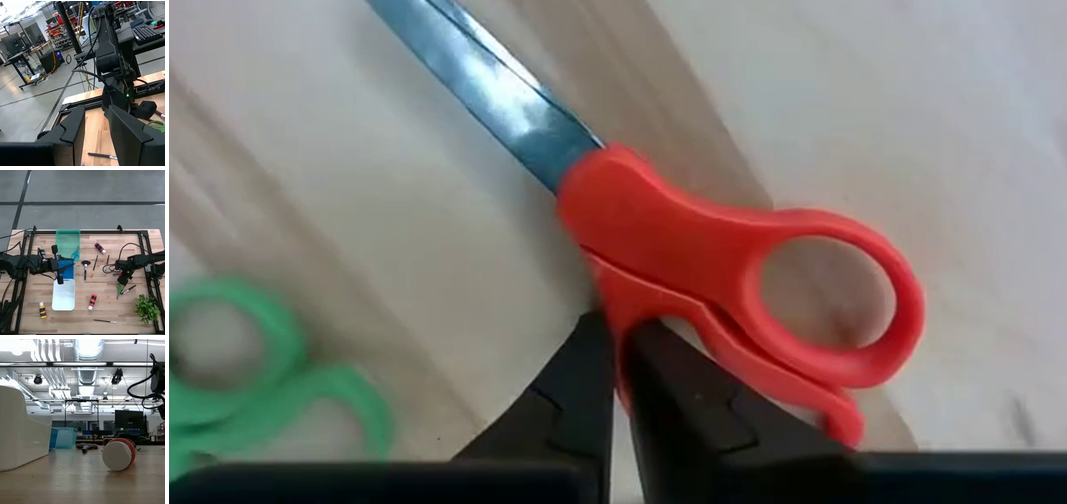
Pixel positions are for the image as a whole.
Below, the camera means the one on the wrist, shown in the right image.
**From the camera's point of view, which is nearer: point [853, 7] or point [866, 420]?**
The closer one is point [853, 7].

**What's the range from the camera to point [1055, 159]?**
10 centimetres from the camera.

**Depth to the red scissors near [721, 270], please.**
The red scissors near [721, 270] sits about 10 centimetres away.

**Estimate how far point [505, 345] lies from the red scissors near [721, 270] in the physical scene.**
~4 centimetres

